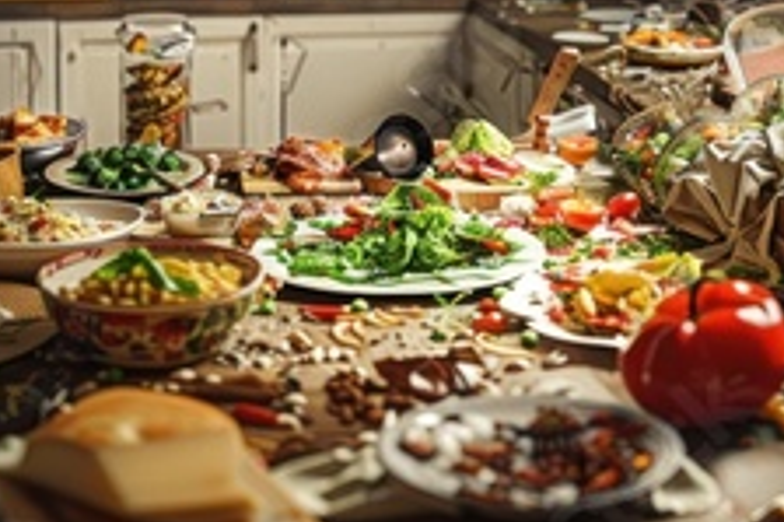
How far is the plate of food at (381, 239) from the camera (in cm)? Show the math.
Opposite edges: (251, 249), (545, 249)
True size ≈ 36.1 cm
Size in pixels = 545 - 251 = 294 px
Focal length ≈ 1650 px
Depth = focal length · true size / size in pixels = 1650 · 36.1 / 294 = 202.6 cm
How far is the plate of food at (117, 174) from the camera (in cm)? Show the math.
Opposite edges: (43, 171), (209, 171)
True size ≈ 23.9 cm
Size in pixels = 209 - 43 = 166 px
Depth = focal length · true size / size in pixels = 1650 · 23.9 / 166 = 237.6 cm
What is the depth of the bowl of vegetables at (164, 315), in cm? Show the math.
Opposite edges: (36, 284), (264, 284)
True size ≈ 23.1 cm
Size in pixels = 264 - 36 = 228 px
Depth = focal length · true size / size in pixels = 1650 · 23.1 / 228 = 167.2 cm
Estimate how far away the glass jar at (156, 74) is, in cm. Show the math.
Opposite edges: (158, 16), (147, 144)
True size ≈ 21.0 cm
Size in pixels = √((158 - 147)² + (144 - 16)²) = 128 px
Depth = focal length · true size / size in pixels = 1650 · 21.0 / 128 = 270.7 cm
